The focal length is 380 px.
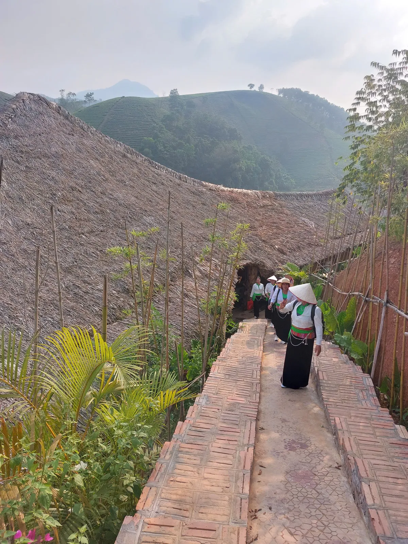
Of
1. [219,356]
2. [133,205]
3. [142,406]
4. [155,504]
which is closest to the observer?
[155,504]

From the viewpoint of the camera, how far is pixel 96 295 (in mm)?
5410

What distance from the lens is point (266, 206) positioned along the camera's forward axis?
12.3m

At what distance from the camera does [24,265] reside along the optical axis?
5230 millimetres

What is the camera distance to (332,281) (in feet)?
24.3

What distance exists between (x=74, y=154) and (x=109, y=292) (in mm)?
4405

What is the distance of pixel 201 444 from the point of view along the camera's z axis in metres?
2.55

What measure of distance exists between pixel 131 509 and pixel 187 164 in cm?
2660

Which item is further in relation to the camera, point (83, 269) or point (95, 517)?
point (83, 269)

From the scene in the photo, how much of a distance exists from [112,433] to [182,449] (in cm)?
54

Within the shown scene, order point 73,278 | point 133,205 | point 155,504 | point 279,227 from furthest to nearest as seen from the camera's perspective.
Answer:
point 279,227 → point 133,205 → point 73,278 → point 155,504

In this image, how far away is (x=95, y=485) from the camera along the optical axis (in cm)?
206

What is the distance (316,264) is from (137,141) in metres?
26.9

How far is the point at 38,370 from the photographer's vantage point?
8.02ft

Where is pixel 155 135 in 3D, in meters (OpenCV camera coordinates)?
(-3.63, -10.20, 28.19)

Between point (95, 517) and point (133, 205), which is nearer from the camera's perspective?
point (95, 517)

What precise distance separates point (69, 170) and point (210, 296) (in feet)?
13.9

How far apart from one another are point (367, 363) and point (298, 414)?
1.44m

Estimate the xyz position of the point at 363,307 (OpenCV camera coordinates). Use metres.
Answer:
(2.09, 0.47, 4.93)

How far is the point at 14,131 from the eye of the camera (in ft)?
25.9

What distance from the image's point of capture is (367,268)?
4.90 metres

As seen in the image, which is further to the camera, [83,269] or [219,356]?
[83,269]

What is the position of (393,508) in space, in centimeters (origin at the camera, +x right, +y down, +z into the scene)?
(101, 125, 200)
